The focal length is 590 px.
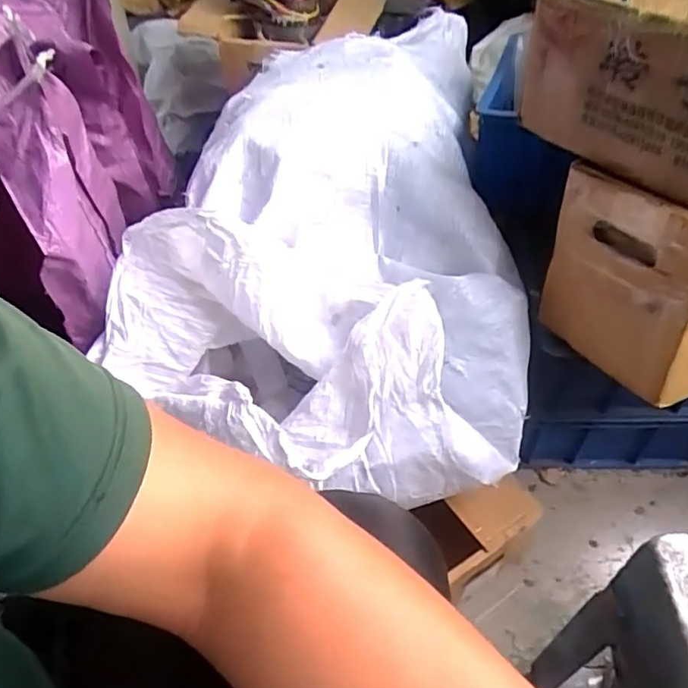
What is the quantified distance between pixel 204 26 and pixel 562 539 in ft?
3.659

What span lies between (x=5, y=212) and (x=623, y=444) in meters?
0.827

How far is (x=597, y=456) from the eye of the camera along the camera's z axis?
2.863 feet

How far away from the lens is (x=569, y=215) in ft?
2.069

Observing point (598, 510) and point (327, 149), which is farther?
point (598, 510)

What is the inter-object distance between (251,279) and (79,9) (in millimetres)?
605

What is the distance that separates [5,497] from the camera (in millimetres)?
224

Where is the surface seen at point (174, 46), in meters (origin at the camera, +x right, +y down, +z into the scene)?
(-0.413, -0.723, 1.445)

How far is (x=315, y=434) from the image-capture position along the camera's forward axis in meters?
0.585

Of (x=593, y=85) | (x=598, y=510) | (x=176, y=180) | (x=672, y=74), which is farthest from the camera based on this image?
(x=176, y=180)

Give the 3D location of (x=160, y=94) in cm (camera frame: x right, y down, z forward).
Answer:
(-41.8, -56.9, 135.4)

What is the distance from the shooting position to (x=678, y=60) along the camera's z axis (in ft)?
1.619

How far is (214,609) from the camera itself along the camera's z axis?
270 mm

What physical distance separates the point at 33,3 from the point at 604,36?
81.1 centimetres

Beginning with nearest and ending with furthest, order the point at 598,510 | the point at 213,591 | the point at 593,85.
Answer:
1. the point at 213,591
2. the point at 593,85
3. the point at 598,510

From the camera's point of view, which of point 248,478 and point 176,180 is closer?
point 248,478

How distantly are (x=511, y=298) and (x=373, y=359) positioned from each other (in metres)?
0.185

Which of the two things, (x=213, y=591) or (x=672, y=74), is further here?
(x=672, y=74)

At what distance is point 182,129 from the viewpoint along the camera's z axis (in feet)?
4.346

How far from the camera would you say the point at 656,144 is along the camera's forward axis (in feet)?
1.764

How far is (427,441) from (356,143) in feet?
1.242

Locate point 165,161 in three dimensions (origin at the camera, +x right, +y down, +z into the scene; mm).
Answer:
(-391, -399, 1299)

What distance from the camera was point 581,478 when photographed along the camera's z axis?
89.0 centimetres
